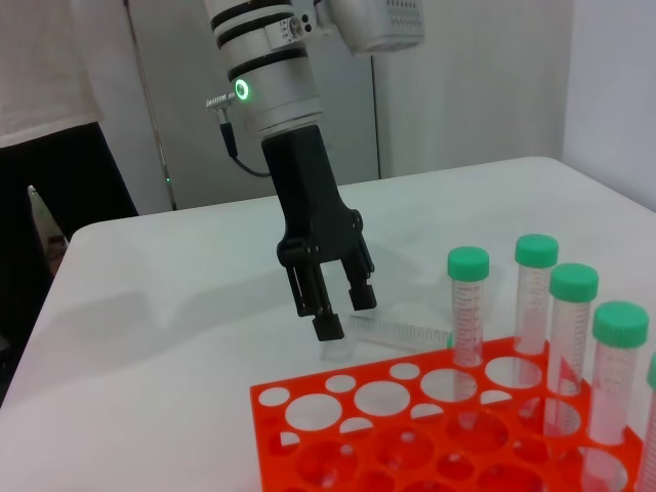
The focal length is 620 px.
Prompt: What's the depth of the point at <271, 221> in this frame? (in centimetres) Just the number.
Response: 68.2

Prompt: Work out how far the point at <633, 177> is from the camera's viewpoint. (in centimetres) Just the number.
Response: 67.7

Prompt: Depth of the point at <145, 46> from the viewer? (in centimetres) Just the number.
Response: 167.2

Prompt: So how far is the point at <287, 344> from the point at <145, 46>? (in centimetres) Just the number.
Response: 143.1

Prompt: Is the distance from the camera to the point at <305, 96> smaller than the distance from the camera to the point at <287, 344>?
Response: Yep

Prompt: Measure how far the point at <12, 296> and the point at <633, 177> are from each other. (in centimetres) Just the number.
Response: 120.3

